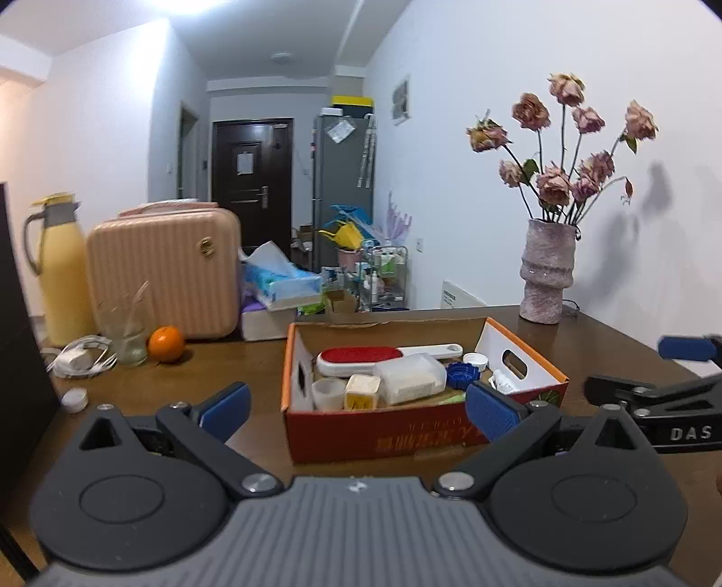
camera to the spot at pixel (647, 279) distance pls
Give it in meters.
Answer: 0.58
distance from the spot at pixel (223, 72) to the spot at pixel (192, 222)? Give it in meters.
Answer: 4.32
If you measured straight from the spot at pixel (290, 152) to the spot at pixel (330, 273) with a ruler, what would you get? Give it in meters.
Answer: 2.42
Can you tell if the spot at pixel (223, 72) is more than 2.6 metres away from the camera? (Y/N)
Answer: Y
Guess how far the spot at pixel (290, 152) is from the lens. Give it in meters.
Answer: 4.38
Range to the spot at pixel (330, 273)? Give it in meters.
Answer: 3.00
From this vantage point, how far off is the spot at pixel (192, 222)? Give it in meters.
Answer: 0.51
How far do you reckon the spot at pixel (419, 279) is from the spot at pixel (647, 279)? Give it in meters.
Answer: 1.54
